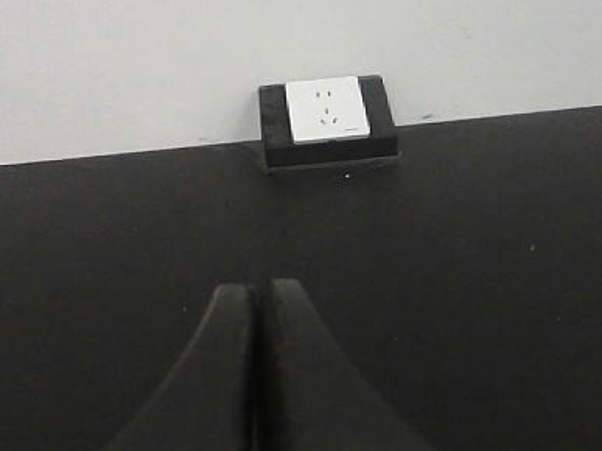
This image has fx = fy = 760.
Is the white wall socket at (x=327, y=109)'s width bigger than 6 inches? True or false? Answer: false
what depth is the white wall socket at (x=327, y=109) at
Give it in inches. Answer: 33.7 inches from the camera.
